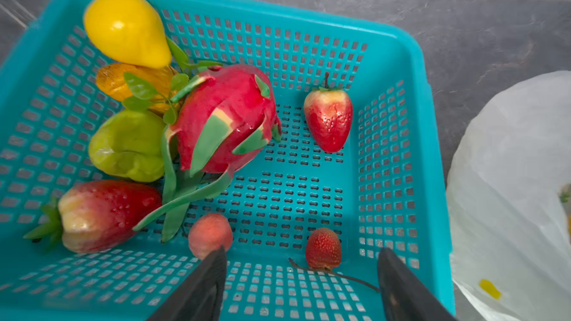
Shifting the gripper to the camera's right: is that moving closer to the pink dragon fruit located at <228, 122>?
no

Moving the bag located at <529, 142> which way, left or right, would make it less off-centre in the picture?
left

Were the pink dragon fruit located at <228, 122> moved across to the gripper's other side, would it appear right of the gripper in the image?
yes

